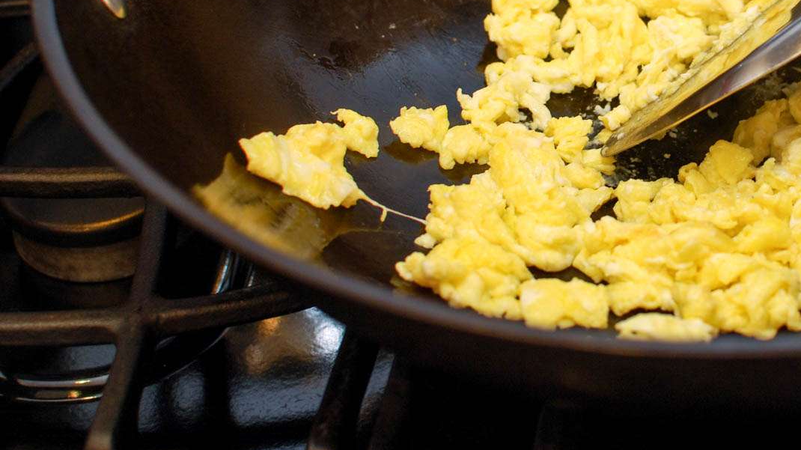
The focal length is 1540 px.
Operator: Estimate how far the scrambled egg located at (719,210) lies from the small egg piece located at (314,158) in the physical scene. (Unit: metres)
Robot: 0.112
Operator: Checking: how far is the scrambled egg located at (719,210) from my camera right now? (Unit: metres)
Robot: 0.422
